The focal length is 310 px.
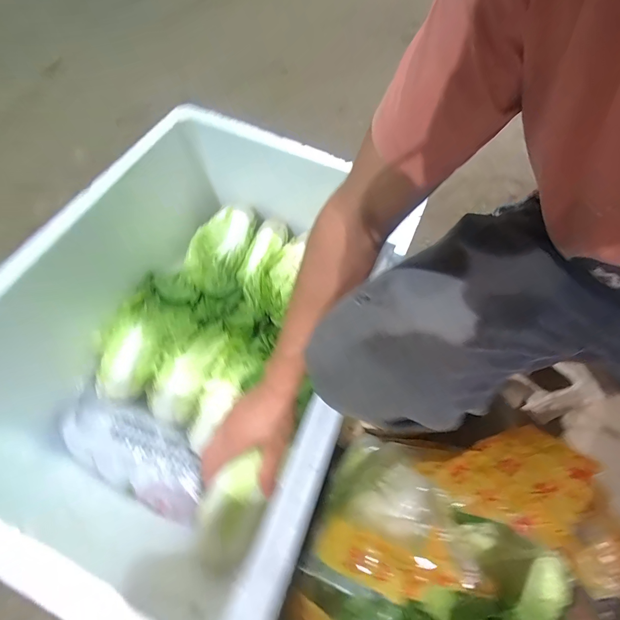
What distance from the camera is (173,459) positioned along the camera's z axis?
0.483 meters

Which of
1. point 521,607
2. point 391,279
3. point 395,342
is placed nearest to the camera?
point 395,342

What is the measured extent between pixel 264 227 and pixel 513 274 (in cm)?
44.2

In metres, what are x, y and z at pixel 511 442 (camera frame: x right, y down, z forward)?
(0.253, 0.167, 0.388)

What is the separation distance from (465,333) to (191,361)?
0.452m

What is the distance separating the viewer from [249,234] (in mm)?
594

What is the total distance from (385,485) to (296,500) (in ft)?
0.616

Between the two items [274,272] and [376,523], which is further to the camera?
[274,272]

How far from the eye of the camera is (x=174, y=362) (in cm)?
53.5

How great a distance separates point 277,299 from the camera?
544mm

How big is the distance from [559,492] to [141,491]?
54.0 centimetres

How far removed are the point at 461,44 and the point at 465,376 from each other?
0.726 feet

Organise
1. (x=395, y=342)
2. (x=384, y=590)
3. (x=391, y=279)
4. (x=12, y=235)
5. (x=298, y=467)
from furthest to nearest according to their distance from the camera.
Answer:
(x=12, y=235) → (x=384, y=590) → (x=298, y=467) → (x=391, y=279) → (x=395, y=342)

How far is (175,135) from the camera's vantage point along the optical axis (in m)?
0.473

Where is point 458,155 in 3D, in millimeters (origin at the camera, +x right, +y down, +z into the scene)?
(120, -125, 248)

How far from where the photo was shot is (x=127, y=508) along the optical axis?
0.420 m

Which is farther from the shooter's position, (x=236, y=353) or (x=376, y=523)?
(x=236, y=353)

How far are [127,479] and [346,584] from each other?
342mm

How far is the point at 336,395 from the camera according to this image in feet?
0.755

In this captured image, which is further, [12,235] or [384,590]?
[12,235]

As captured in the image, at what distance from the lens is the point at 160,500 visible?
0.461m

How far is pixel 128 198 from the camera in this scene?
19.55 inches

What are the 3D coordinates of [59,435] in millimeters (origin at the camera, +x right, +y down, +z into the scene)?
(-437, 219, 537)
